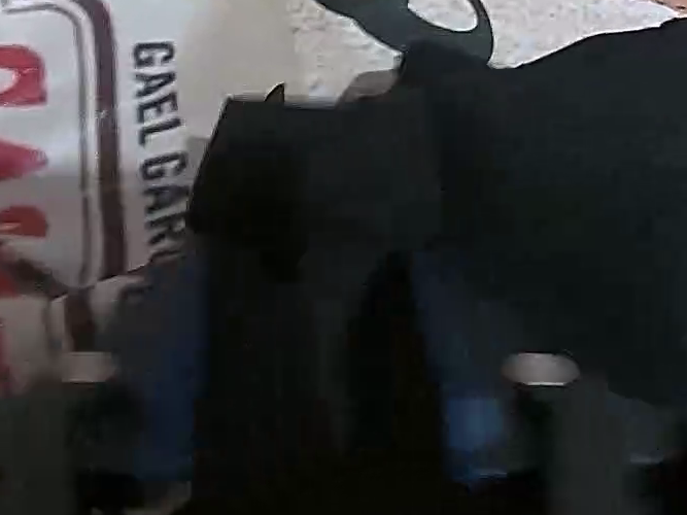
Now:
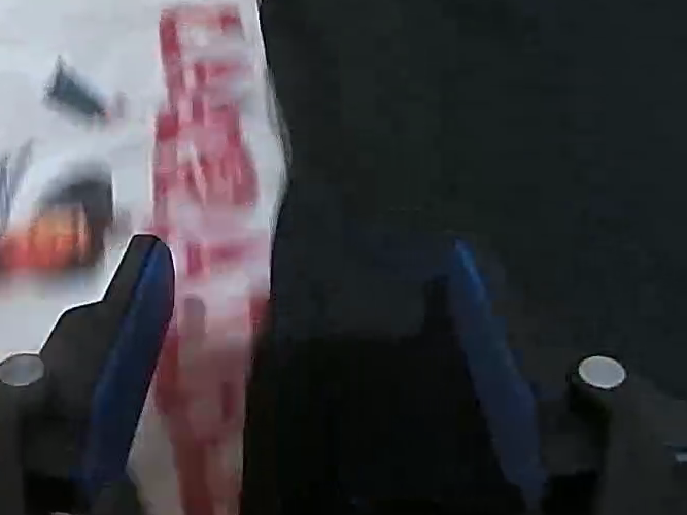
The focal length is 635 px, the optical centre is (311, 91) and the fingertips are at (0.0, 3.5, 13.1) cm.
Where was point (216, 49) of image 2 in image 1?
out of view
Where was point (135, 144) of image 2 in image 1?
out of view
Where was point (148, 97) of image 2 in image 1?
out of view
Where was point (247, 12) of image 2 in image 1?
[57, 68]
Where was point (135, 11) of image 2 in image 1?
out of view
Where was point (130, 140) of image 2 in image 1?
out of view
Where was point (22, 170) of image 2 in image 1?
out of view
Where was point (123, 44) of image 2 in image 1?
out of view
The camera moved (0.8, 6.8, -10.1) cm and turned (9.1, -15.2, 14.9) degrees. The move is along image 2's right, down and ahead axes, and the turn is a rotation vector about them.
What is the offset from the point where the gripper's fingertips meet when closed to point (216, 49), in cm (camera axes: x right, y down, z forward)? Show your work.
Same point in image 1: out of view, so can't triangulate
Depth by eye ≈ 27.0 cm
Right of the camera = (x - centre x) * depth / focal length = (216 - 311) * 27.0 / 635 = -4.0 cm
Down from the camera = (y - centre y) * depth / focal length = (49 - 91) * 27.0 / 635 = -1.8 cm
From the fingertips = (right, down, depth) - fingertips = (-4.0, -1.8, 27.0) - (0.0, 3.5, 13.1) = (-4.0, -5.3, 13.9) cm
If I closed now, would that point be between the fingertips? no
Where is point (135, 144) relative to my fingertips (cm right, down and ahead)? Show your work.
Same point in image 1: out of view, so can't triangulate
Depth by eye ≈ 22.3 cm
Right of the camera ≈ -6.4 cm
Down from the camera ≈ 1.9 cm
From the fingertips = (right, down, depth) - fingertips = (-6.4, 1.9, 22.3) - (0.0, 3.5, 13.1) = (-6.4, -1.6, 9.2) cm
If I closed now, would that point be between the fingertips? no
